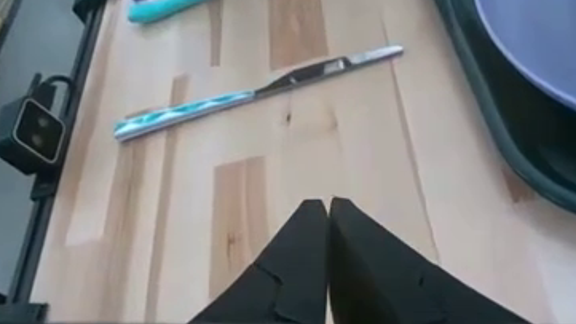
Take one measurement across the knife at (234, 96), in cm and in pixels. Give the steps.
Actual span: about 22.7 cm
Edges: (113, 133), (399, 46)
Span in pixels = sqrt((399 - 113)^2 + (133 - 46)^2) = 299 px
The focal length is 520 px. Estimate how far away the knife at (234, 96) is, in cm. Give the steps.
Depth = focal length * actual span / span in pixels = 520 * 22.7 / 299 = 39.5 cm
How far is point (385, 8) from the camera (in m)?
0.39
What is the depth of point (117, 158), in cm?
40.5
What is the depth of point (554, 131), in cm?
27.4
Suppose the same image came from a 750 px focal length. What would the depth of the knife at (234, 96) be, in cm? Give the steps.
Depth = focal length * actual span / span in pixels = 750 * 22.7 / 299 = 56.9 cm
